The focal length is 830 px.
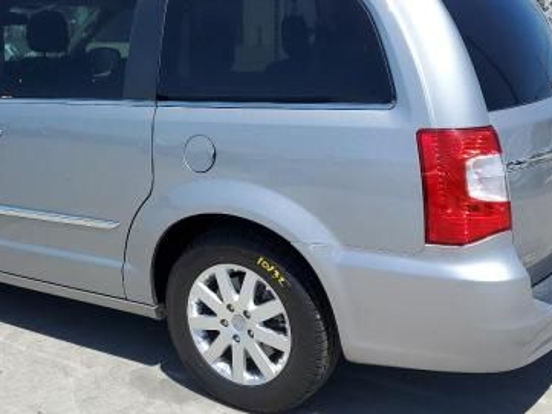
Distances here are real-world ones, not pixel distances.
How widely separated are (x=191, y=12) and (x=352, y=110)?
34.8 inches

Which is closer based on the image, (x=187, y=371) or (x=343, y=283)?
(x=343, y=283)

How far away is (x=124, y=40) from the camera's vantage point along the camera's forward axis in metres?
3.59

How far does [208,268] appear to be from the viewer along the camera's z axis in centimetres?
341

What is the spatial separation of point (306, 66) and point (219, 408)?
4.87ft

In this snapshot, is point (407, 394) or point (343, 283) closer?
point (343, 283)

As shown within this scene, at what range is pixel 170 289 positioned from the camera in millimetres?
3550

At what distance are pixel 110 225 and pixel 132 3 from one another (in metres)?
0.98

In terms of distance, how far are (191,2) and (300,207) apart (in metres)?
1.02

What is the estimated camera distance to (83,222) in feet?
12.1

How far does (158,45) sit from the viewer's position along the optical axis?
3.48 metres

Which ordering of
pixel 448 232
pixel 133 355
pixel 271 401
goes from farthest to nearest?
1. pixel 133 355
2. pixel 271 401
3. pixel 448 232

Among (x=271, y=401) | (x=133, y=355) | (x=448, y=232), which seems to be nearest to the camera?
(x=448, y=232)

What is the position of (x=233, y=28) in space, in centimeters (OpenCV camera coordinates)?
(-17, -72, 333)

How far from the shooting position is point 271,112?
10.3ft

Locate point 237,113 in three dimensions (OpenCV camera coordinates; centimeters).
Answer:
(-15, -36, 322)

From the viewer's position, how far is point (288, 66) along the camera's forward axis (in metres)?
3.17

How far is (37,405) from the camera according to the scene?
11.6ft

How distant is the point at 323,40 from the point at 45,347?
2.14 metres

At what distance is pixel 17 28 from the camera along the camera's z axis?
399 centimetres

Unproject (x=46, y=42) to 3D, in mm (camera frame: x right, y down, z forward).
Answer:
(-1097, -791, 3869)

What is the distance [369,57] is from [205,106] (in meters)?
0.70

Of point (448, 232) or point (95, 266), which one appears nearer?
point (448, 232)
